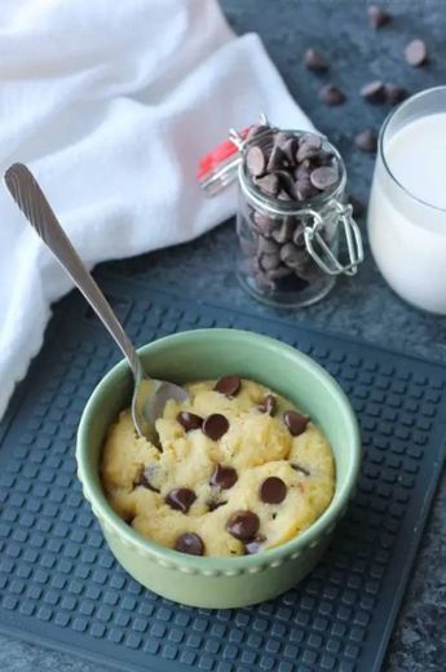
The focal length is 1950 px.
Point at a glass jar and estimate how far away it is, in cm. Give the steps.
Location: (288, 230)
Edges: (233, 131), (323, 296)
Apparent size = sqrt((323 - 233)**2 + (296 - 131)**2) = 188 px
Physical size ~ 7.5 cm
Depth = focal length * physical size / apparent size = 1950 * 7.5 / 188 = 77.8 cm
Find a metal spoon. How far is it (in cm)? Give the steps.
Location: (92, 292)
Edges: (12, 166), (157, 442)
Apparent size = sqrt((157 - 12)**2 + (442 - 166)**2) = 312 px
Physical size ~ 11.4 cm
Depth = focal length * physical size / apparent size = 1950 * 11.4 / 312 = 71.2 cm
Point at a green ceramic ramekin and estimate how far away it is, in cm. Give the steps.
Location: (211, 366)
Edges: (195, 604), (247, 332)
Apparent size = sqrt((247 - 195)**2 + (604 - 332)**2) = 277 px
Physical size ~ 10.0 cm
Depth = focal length * physical size / apparent size = 1950 * 10.0 / 277 = 70.4 cm
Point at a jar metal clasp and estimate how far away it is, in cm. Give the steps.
Location: (325, 248)
Edges: (331, 203), (345, 274)
Apparent size = sqrt((345 - 331)**2 + (274 - 203)**2) = 72 px
Physical size ~ 2.9 cm
Depth = focal length * physical size / apparent size = 1950 * 2.9 / 72 = 78.5 cm
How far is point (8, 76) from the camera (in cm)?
81.5
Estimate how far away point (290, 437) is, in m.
0.719
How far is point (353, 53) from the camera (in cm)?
87.5
